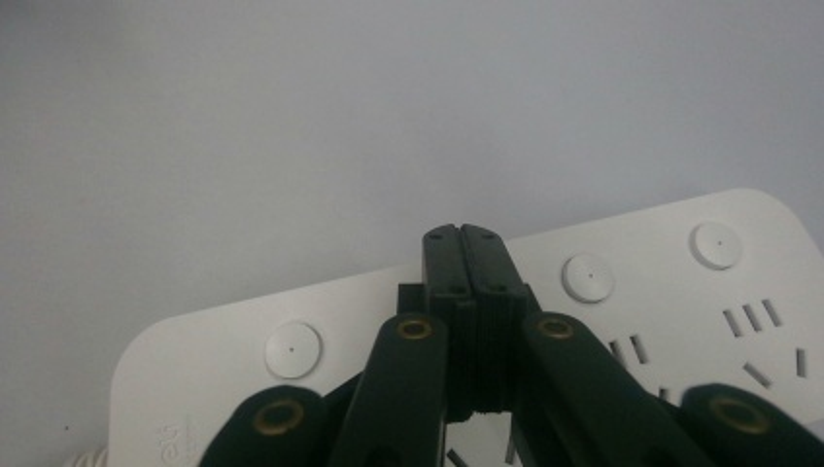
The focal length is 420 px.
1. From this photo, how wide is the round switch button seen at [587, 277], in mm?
14
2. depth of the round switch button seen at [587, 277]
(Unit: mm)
120
